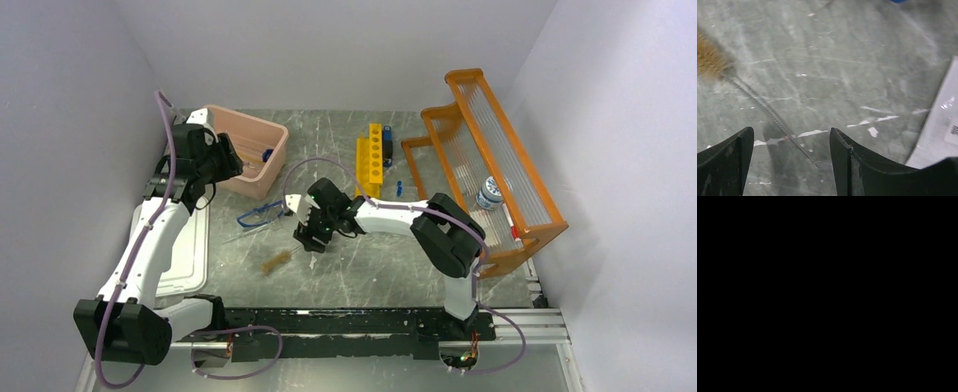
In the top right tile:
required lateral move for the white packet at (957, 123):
Right.
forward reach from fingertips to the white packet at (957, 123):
0.7 cm.
